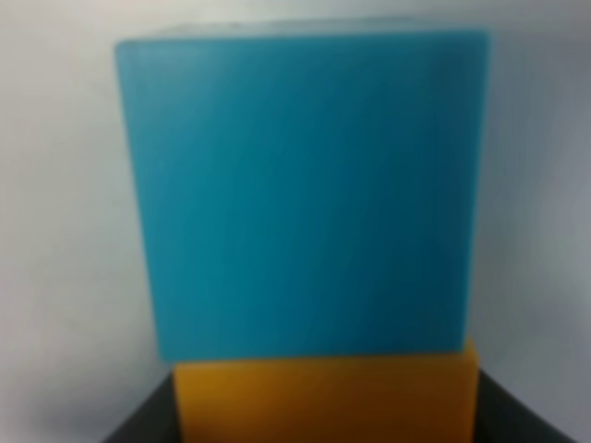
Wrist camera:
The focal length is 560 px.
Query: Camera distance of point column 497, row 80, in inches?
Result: Its depth is about 4.9 in.
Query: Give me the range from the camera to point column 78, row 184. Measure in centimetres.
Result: 12.7 cm, roughly.
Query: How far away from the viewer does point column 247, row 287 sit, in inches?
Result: Looks like 3.6 in.
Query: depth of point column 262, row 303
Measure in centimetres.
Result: Roughly 9.1 cm.
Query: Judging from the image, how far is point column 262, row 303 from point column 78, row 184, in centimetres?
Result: I'd say 6.1 cm.
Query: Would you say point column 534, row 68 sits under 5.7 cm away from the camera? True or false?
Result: false
